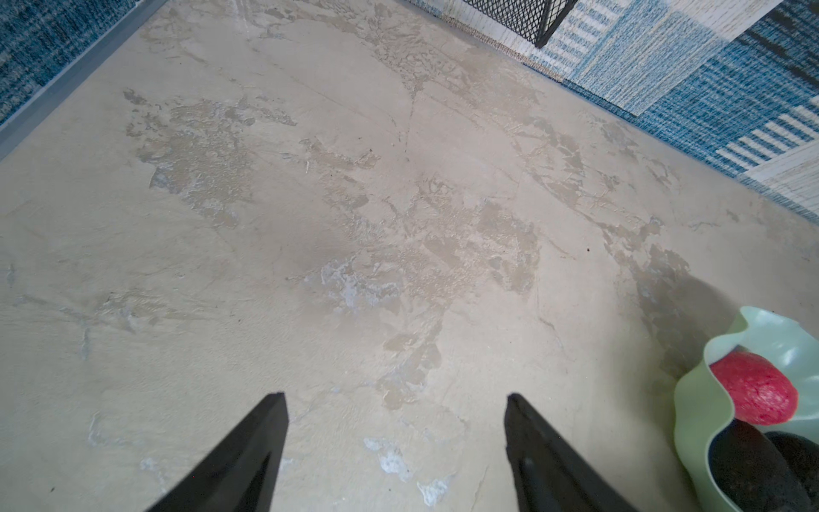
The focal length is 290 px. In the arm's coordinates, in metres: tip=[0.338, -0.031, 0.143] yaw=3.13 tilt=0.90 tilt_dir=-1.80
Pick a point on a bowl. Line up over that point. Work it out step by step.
Bowl: at (691, 399)
Spot straight below the gripper: (344, 396)
Error right in the image ~ 0.285 m
Error up in the image ~ -0.006 m
Image right, in the arm's axes = (cos(yaw), sin(yaw)) = (cos(3.13), sin(3.13)) = (-1.000, 0.012)
Image up, in the arm's axes = (-sin(yaw), cos(yaw)) = (-0.012, -1.000)
Move = error right * image right + error up * image up = 0.285 * (-1.000, 0.012) + (-0.006) * (-0.012, -1.000) = (-0.285, 0.009) m
New position = tip + move = (0.338, -0.031) + (-0.285, 0.009) = (0.053, -0.022) m
Distance to move = sqrt((-0.285)**2 + 0.009**2) = 0.285 m
Lined up before moving (within 0.02 m)? 0.285 >= 0.02, so no
